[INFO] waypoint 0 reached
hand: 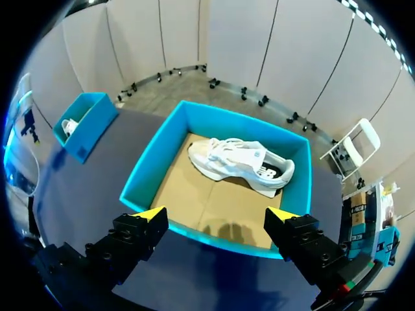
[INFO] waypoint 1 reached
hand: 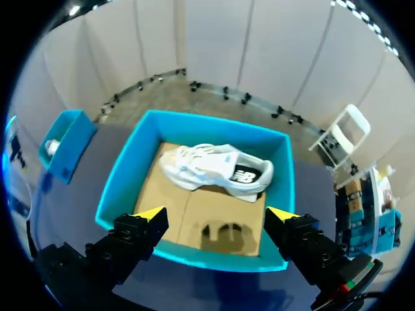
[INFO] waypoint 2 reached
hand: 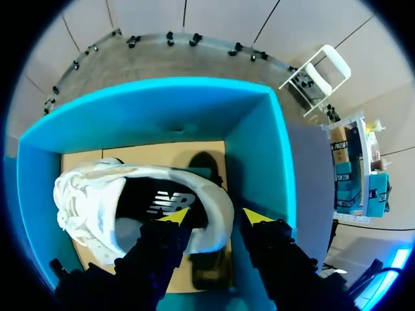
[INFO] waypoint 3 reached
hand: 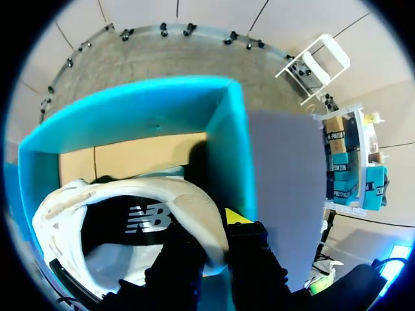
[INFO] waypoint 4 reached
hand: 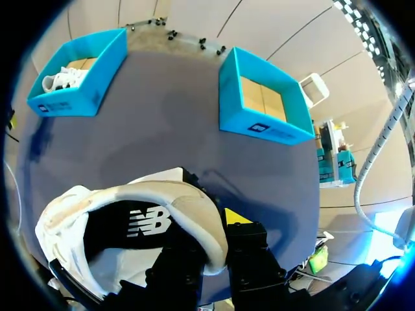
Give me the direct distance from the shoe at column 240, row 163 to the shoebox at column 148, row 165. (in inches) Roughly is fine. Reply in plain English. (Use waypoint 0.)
Roughly 8 inches in a straight line.

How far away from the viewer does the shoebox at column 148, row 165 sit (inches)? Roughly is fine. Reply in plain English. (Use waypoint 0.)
11 inches or so.

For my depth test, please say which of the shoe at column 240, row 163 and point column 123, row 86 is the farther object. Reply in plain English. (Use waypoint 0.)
Farther: point column 123, row 86

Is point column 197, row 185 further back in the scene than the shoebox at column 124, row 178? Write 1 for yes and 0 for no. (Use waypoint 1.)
1

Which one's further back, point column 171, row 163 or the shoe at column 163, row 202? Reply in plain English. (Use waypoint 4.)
It would be point column 171, row 163.

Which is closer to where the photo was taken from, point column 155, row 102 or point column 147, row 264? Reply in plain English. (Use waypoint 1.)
Point column 147, row 264 is nearer the lens.

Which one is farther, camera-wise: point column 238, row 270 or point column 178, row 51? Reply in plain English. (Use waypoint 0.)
Looks like point column 178, row 51.

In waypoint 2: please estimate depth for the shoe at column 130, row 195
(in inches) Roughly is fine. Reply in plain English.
It's 5 inches away.

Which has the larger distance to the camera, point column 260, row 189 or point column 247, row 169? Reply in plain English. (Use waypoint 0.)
Point column 260, row 189 is more distant.

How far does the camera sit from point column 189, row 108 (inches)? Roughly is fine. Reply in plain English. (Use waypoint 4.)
The camera is 16 inches from point column 189, row 108.

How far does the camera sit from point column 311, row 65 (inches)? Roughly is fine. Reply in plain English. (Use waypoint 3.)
I'd estimate 33 inches.

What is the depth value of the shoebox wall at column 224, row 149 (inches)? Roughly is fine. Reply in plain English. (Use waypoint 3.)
Estimated at 5 inches.

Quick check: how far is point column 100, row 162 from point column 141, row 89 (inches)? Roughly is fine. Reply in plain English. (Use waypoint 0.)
It comes to 85 inches.

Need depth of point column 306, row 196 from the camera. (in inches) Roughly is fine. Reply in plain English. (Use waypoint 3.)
Maybe 11 inches.

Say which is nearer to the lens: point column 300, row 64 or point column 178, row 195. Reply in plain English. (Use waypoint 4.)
Point column 178, row 195, I think.

